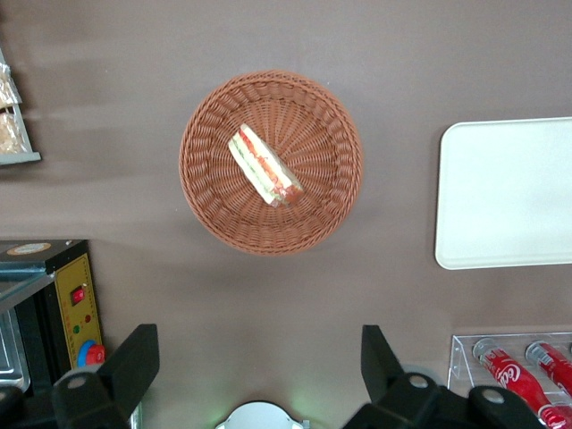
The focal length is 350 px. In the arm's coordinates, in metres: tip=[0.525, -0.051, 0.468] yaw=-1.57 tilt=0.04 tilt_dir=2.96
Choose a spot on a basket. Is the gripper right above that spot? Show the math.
Basket: at (214, 215)
Spot straight below the gripper: (281, 194)
Gap right in the picture ~ -0.114 m
Gap up in the picture ~ -0.030 m
Picture right, in the arm's axes = (cos(yaw), sin(yaw)) = (cos(-1.57), sin(-1.57)) = (0.001, -1.000)
Picture up, in the arm's axes = (-sin(yaw), cos(yaw)) = (1.000, 0.001)
Move = gap right * picture right + gap up * picture up = -0.114 * (0.001, -1.000) + (-0.030) * (1.000, 0.001) = (-0.030, 0.114) m
New position = tip + move = (0.525, -0.051) + (-0.030, 0.114) = (0.495, 0.063) m
Length of the move = sqrt((-0.030)**2 + 0.114**2) = 0.118 m
Lined up (within 0.02 m)? 0.118 >= 0.02, so no
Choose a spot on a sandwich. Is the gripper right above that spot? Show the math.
Sandwich: at (264, 167)
Spot straight below the gripper: (281, 194)
Gap right in the picture ~ -0.021 m
Gap up in the picture ~ 0.055 m
Picture right, in the arm's axes = (cos(yaw), sin(yaw)) = (cos(-1.57), sin(-1.57)) = (0.001, -1.000)
Picture up, in the arm's axes = (-sin(yaw), cos(yaw)) = (1.000, 0.001)
Move = gap right * picture right + gap up * picture up = -0.021 * (0.001, -1.000) + 0.055 * (1.000, 0.001) = (0.055, 0.021) m
New position = tip + move = (0.525, -0.051) + (0.055, 0.021) = (0.580, -0.030) m
Length of the move = sqrt(0.055**2 + 0.021**2) = 0.059 m
Lined up (within 0.02 m)? 0.059 >= 0.02, so no
